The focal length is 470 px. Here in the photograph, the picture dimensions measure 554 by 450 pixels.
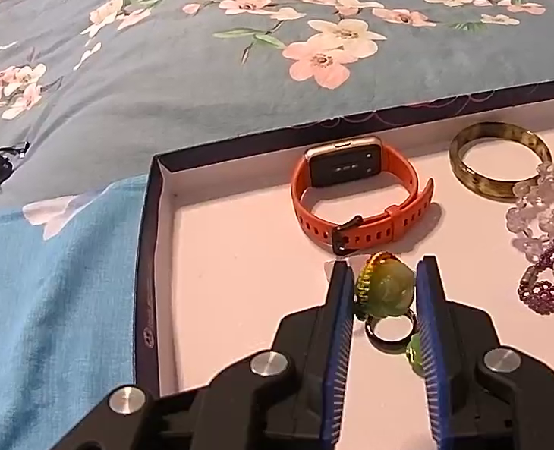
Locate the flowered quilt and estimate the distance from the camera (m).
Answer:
(301,7), 0.581 m

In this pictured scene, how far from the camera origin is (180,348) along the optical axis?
20.6 cm

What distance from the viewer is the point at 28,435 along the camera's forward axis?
0.18 m

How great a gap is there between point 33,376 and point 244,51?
1.299 feet

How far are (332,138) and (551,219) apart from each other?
129 mm

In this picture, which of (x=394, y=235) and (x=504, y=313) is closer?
(x=504, y=313)

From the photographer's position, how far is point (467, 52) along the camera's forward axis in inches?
18.65

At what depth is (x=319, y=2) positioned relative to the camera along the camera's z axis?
65.6cm

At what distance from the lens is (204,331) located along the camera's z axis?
210 mm

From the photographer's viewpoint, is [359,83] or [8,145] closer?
[359,83]

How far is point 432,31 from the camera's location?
21.07 inches

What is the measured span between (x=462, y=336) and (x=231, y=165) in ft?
0.64

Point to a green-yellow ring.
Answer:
[382,284]

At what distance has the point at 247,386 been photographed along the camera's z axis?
0.08 m

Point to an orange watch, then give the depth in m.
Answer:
(358, 189), 0.255 m

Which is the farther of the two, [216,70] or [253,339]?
[216,70]

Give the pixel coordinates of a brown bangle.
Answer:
(500,152)

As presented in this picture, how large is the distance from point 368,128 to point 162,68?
12.24 inches

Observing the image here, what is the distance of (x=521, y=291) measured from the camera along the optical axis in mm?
189

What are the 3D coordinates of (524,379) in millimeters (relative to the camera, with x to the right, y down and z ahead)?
(42, 29, 71)

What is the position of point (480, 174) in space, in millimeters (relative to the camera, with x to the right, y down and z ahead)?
(115, -28, 247)
